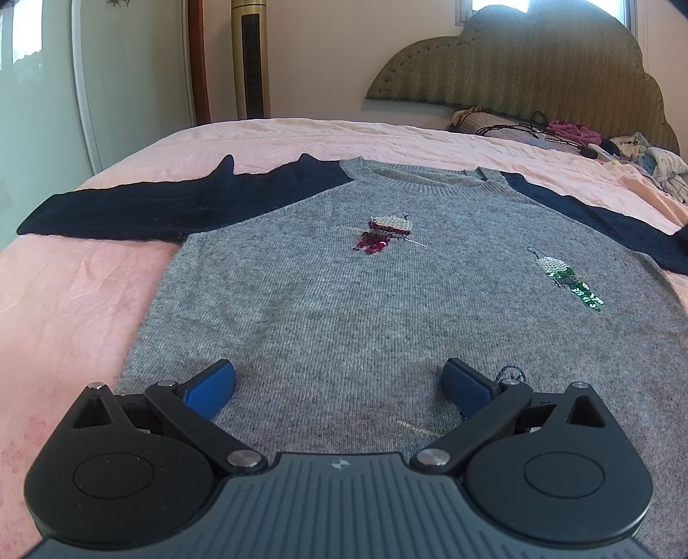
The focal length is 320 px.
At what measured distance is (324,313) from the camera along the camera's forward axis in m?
0.17

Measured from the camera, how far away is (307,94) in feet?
3.89

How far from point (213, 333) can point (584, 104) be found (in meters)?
1.76

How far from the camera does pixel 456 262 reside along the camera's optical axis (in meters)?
0.20

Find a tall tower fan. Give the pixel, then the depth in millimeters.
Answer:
[250,56], 906 millimeters

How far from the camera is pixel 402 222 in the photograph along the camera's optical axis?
0.818ft

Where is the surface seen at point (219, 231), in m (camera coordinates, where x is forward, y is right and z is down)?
(0.224, -0.087, -0.040)

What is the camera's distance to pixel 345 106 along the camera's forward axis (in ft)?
3.99

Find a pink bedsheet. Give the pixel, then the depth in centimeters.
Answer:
[77, 301], 17.1 centimeters

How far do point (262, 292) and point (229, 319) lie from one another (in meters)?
0.03

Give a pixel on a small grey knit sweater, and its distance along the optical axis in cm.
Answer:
[344,301], 17.4 cm

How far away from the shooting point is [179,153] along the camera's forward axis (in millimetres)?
434

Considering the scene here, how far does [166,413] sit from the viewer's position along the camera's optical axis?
0.240ft

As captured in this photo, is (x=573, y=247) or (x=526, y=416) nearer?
(x=526, y=416)

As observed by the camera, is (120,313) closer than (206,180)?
Yes

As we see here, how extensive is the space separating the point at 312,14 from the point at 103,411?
144.8 centimetres

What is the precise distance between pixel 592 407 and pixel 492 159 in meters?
0.45

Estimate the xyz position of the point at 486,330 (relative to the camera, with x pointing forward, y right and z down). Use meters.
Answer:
(0.158, 0.079, 0.023)

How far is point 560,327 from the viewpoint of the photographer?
0.516ft

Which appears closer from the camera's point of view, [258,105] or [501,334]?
[501,334]

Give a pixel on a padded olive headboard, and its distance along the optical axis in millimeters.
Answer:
(537, 59), 942 millimeters
